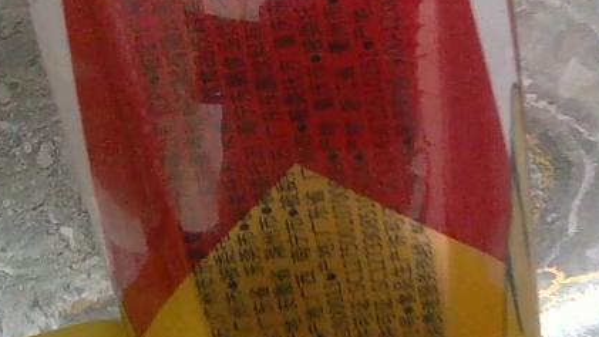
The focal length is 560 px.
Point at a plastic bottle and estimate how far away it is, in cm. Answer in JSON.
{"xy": [295, 142], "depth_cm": 6.5}
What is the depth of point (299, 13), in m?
0.063
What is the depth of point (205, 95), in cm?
6.4
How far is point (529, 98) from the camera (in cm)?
13.3
